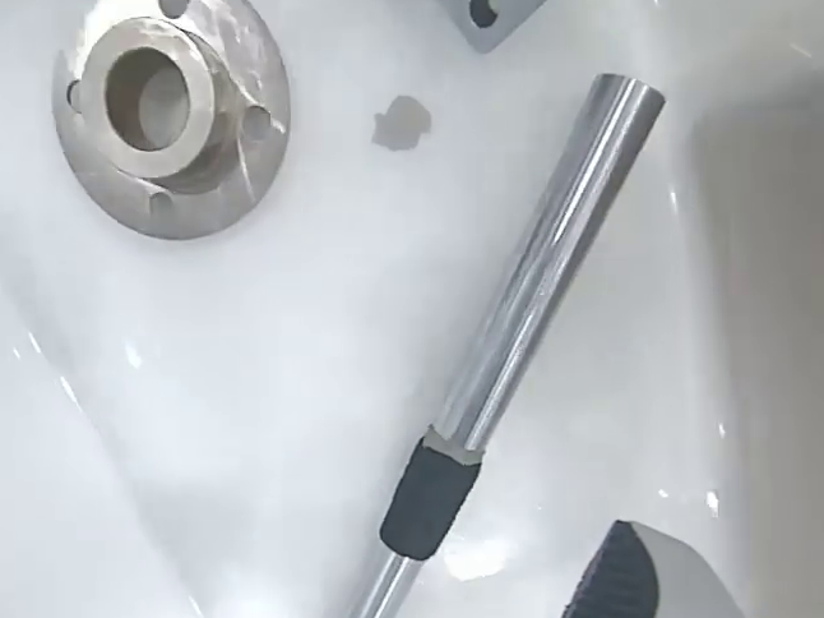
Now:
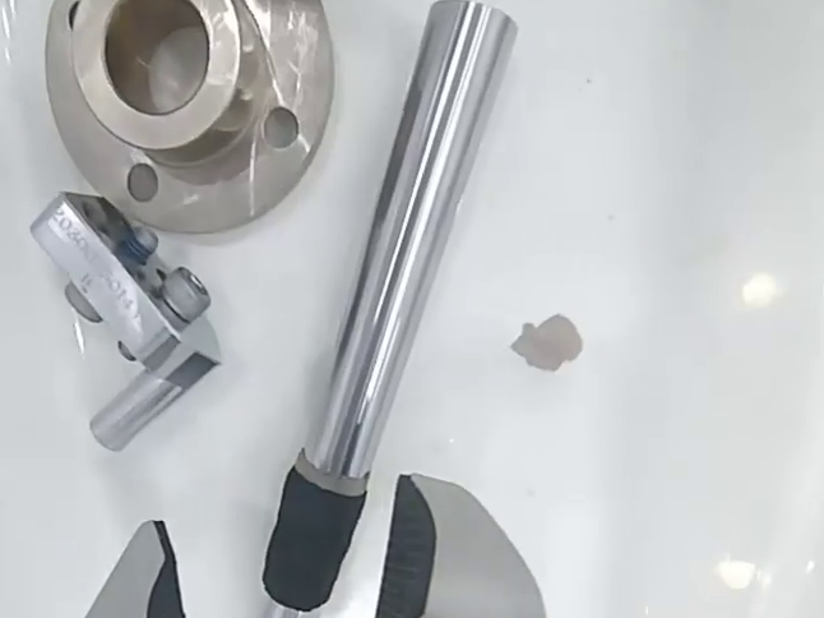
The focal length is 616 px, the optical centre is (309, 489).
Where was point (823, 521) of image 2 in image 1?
[735, 175]
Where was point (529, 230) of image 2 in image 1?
[348, 10]
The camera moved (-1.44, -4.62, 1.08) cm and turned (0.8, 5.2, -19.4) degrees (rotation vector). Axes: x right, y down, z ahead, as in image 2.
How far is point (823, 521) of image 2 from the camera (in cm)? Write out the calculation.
In image 1: (735, 175)
Lens distortion: too large to triangulate
Depth by eye ~ 14.5 cm
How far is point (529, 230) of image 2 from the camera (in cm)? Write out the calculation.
In image 1: (348, 10)
Lens distortion: too large to triangulate
Depth by eye ~ 12.8 cm
